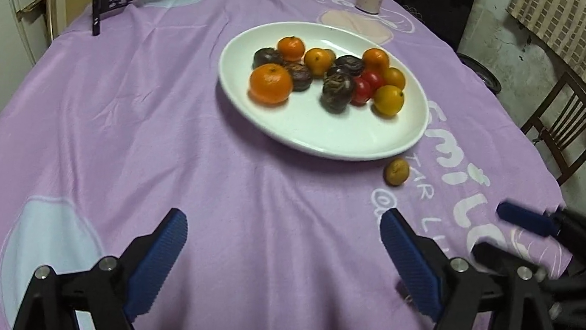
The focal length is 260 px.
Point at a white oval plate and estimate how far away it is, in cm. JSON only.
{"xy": [325, 132], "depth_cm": 26.5}
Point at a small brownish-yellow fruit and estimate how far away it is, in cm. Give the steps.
Pixel: (396, 171)
Edges: (386, 184), (407, 161)
Apparent size = √((407 − 386)² + (184 − 161)²) = 31 px
Actual size ≈ 2.9 cm
Distance = focal length × actual size ÷ apparent size = 260 × 2.9 ÷ 31 = 24.3 cm
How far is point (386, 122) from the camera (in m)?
0.290
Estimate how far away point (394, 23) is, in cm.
53.9
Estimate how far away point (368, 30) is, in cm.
47.3
